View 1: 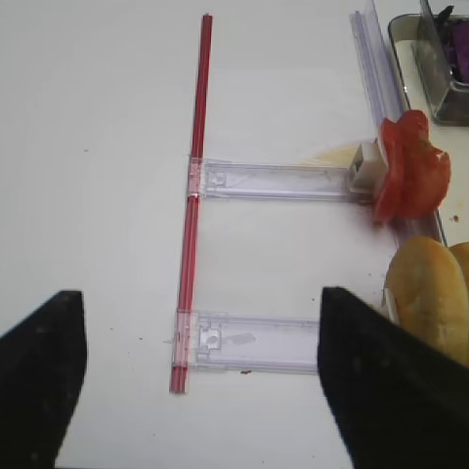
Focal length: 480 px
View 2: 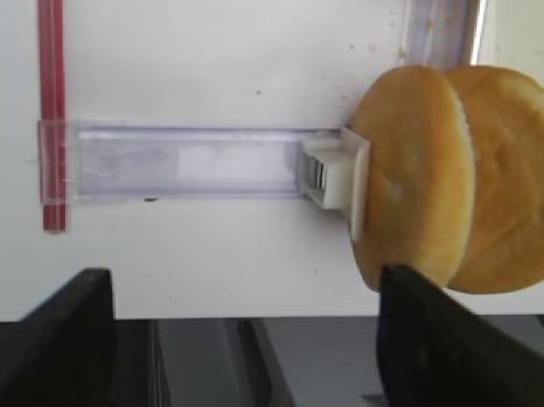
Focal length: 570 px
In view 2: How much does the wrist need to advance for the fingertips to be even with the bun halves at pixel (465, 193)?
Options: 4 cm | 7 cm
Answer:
7 cm
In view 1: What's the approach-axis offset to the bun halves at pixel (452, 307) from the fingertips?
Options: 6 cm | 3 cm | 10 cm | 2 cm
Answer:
10 cm
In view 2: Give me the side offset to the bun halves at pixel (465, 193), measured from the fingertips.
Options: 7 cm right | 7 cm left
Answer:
7 cm right
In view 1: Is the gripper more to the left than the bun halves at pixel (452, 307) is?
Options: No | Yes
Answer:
Yes
